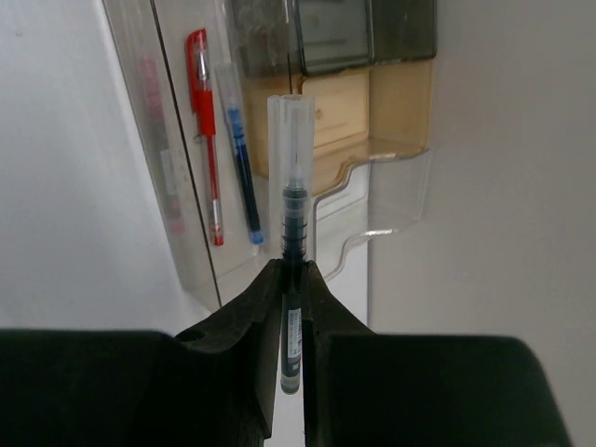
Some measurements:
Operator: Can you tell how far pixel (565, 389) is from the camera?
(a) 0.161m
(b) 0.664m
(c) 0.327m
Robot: c
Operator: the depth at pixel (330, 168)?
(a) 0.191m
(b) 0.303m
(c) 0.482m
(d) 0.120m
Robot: b
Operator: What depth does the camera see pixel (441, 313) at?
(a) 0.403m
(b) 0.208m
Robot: a
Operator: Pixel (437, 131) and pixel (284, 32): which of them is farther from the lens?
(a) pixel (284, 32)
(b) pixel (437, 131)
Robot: b
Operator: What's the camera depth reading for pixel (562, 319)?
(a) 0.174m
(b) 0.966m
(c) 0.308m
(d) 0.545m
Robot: c
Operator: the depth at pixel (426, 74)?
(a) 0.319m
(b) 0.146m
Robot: a
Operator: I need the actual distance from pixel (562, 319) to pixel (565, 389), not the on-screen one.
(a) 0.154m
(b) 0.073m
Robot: b
